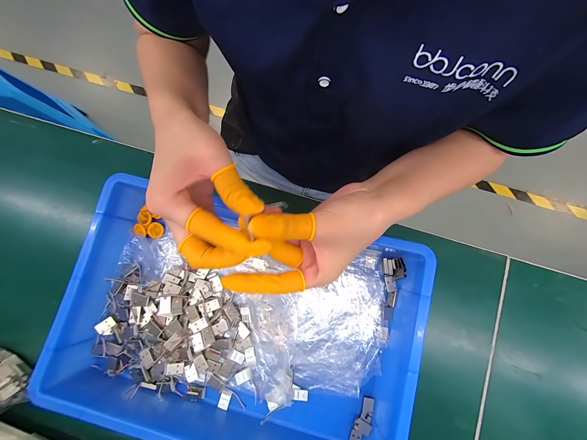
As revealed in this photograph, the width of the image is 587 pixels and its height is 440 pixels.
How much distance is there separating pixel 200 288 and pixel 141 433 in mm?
140

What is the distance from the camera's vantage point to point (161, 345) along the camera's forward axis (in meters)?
0.293

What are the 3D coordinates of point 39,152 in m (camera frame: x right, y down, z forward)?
(-0.376, -0.099, 0.374)

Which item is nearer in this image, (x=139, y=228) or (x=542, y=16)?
(x=542, y=16)

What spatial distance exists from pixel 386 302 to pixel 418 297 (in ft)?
0.173

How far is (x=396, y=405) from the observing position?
244 mm

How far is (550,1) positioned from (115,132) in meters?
1.831

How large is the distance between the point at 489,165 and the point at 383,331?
21.8cm

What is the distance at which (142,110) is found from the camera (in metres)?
1.623

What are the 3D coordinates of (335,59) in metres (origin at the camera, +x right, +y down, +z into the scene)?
(0.033, -0.123, 0.195)

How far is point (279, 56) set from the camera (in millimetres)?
216

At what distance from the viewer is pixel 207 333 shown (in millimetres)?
292

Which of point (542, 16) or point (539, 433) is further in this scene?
point (539, 433)

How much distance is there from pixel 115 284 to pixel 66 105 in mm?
1199

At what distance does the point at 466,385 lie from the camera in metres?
0.295

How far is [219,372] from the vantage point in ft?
0.960

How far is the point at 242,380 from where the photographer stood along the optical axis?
0.287 m

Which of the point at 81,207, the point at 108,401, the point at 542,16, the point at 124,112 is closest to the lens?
the point at 542,16

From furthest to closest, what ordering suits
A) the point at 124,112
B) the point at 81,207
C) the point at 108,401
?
the point at 124,112 > the point at 81,207 > the point at 108,401

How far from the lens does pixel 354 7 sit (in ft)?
0.517

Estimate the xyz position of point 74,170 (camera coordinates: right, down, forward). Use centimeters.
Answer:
(-30.7, -6.9, 35.5)

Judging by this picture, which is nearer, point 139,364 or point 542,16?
point 542,16

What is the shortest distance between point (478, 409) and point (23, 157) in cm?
68.8
